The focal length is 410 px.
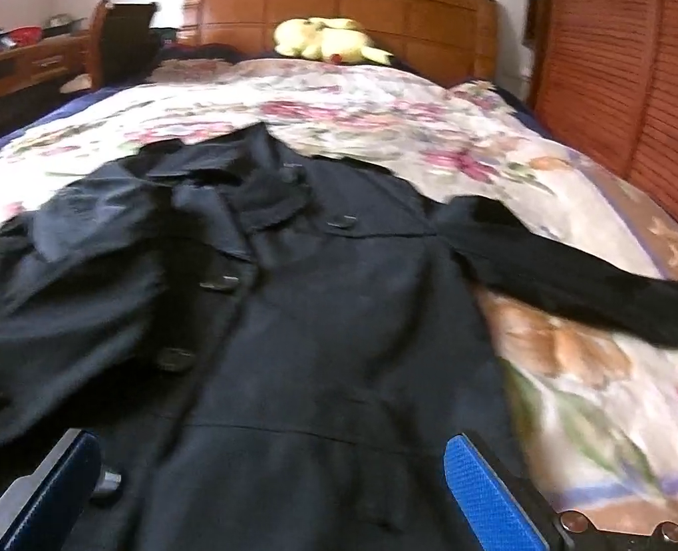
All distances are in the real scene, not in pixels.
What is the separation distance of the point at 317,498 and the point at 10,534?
0.397 feet

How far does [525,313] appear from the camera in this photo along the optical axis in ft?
1.076

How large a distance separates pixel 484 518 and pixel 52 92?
6.589 ft

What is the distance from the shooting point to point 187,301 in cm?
27.1

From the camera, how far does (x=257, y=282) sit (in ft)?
1.005

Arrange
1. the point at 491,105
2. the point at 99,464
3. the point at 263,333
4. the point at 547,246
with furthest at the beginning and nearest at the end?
1. the point at 491,105
2. the point at 547,246
3. the point at 263,333
4. the point at 99,464

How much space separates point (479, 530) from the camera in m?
0.082

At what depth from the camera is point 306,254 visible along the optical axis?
352 mm

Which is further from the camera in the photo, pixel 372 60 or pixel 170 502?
pixel 372 60

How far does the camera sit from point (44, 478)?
2.53 inches

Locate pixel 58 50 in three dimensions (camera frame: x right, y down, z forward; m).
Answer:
(-1.176, -1.056, 1.315)

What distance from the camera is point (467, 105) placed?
1.267 metres

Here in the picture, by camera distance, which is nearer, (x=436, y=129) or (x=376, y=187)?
(x=376, y=187)

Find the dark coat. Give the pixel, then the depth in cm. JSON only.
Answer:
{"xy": [275, 329], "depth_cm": 25.6}

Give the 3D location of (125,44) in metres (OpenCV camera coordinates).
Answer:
(-0.744, -0.889, 1.207)

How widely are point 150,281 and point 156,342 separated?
0.175 ft

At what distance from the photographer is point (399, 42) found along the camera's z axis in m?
1.626

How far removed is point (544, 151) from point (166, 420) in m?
0.774
